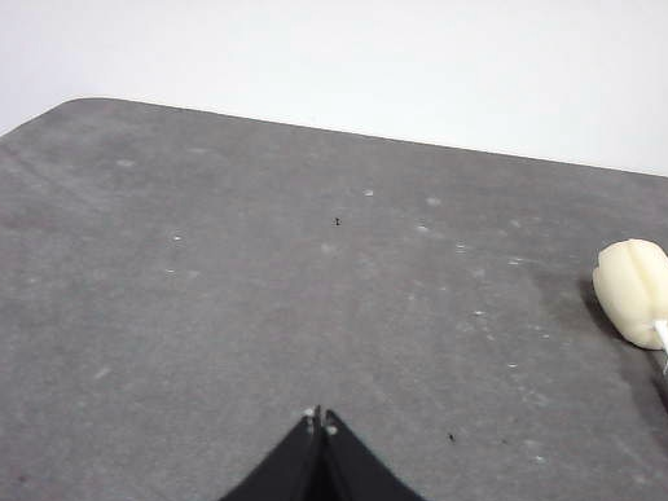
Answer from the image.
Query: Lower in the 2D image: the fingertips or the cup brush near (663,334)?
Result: the fingertips
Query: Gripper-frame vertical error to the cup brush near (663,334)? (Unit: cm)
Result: 7.4 centimetres down
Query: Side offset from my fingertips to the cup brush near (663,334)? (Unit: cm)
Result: 21.9 centimetres right
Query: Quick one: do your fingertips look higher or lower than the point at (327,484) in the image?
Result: higher
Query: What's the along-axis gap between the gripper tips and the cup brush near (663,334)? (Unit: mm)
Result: 234 millimetres
